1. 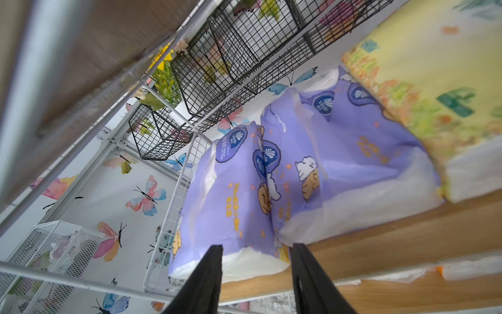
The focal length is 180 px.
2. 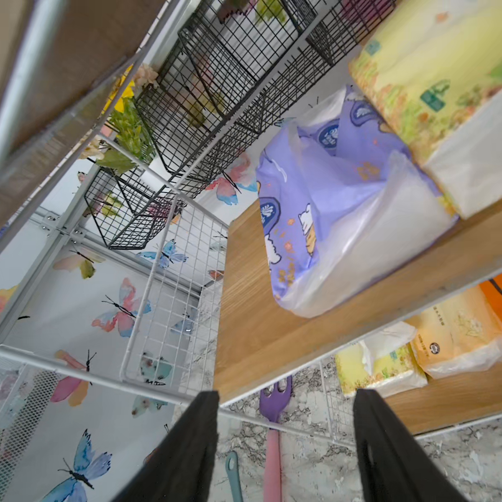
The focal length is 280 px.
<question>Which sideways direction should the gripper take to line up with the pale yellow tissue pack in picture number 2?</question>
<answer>right</answer>
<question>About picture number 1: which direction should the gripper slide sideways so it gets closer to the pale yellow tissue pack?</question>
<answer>right</answer>
